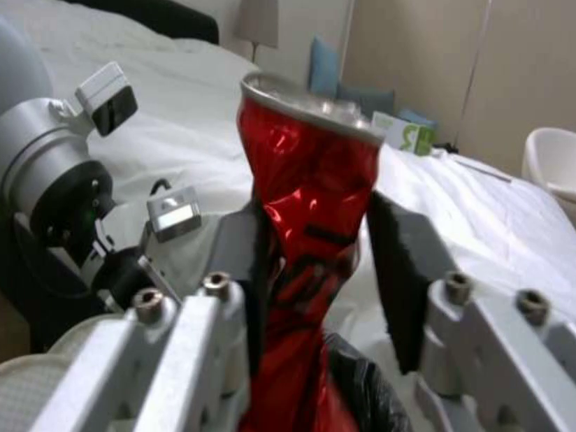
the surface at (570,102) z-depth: 287 centimetres
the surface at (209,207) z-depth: 41 centimetres
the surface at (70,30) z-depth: 124 centimetres
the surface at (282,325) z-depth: 11 centimetres
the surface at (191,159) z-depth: 49 centimetres
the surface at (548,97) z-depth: 294 centimetres
